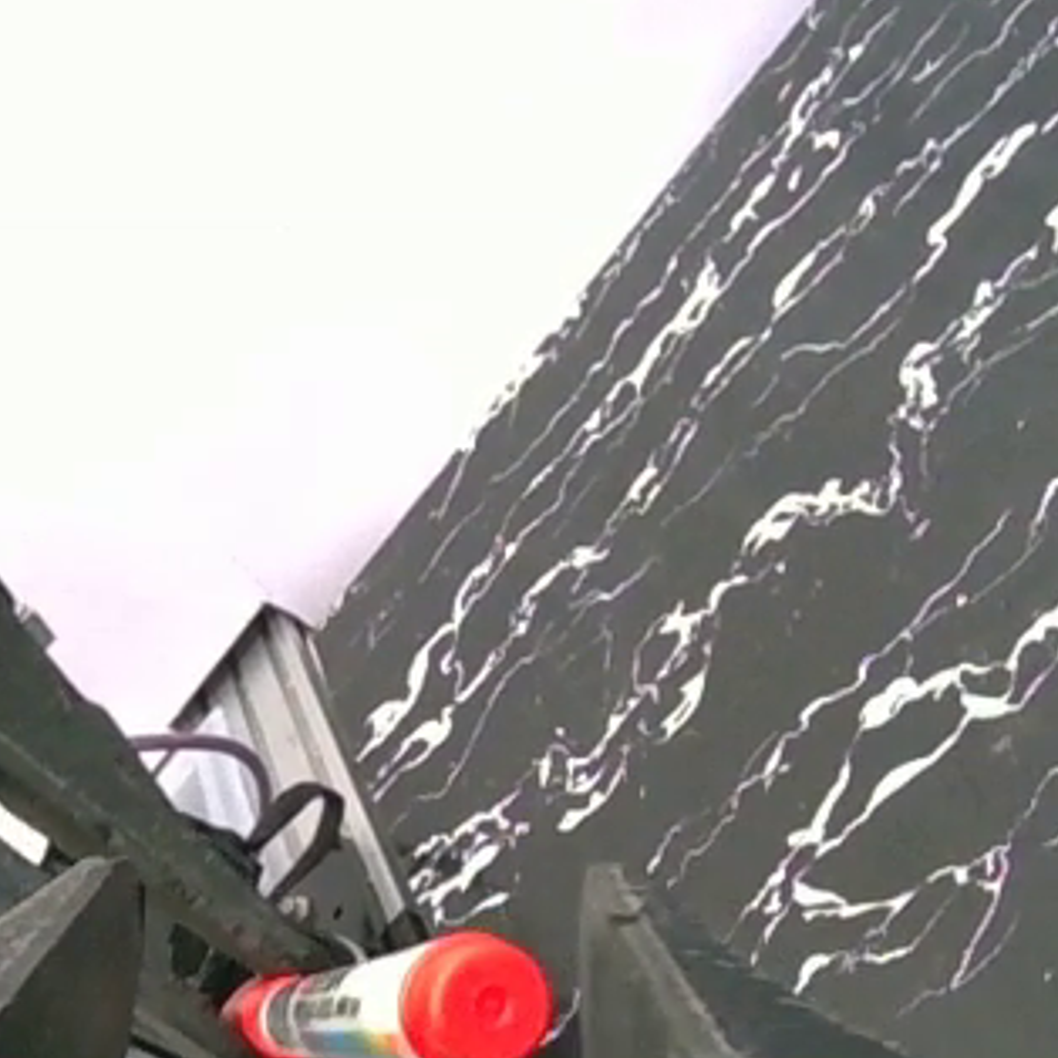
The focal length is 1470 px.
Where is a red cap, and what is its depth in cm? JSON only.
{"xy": [480, 992], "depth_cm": 10.1}
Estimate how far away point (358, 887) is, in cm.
62.4
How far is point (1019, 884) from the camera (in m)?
0.38
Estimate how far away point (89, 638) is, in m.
0.81
